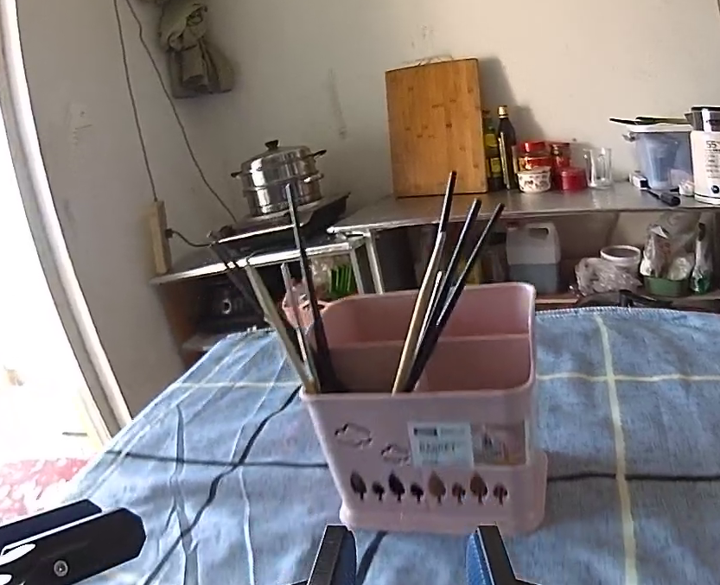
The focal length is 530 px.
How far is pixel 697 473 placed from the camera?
12.18 inches

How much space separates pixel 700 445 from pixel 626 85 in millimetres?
1436

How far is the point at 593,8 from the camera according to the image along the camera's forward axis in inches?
54.05

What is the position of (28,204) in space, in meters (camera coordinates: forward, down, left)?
(1.320, -0.307, 0.956)

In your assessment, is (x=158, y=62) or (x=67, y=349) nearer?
(x=67, y=349)

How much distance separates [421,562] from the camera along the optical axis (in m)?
0.303

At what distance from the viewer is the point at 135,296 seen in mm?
1585

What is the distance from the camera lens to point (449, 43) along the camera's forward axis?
62.18 inches

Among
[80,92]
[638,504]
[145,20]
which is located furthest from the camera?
[145,20]

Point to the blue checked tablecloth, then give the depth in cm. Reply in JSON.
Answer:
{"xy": [713, 522], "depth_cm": 26.2}

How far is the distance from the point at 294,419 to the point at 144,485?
163mm

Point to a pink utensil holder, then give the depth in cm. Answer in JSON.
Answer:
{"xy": [436, 435], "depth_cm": 30.7}

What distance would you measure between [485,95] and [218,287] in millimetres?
1063

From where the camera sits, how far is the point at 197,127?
1.874 metres

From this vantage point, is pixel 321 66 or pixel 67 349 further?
pixel 321 66

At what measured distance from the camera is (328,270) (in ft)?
5.052

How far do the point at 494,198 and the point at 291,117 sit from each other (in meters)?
0.801

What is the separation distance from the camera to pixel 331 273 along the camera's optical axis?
60.38 inches

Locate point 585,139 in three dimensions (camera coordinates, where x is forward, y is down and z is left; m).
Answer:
(1.518, -0.508, -0.680)
